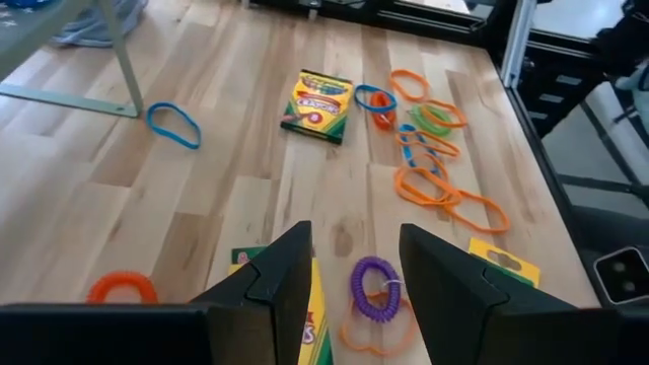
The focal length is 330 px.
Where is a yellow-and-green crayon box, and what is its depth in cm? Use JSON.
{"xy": [314, 117], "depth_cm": 37.3}
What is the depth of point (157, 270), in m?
0.258
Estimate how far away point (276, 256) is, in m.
0.079
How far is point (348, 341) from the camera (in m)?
0.250
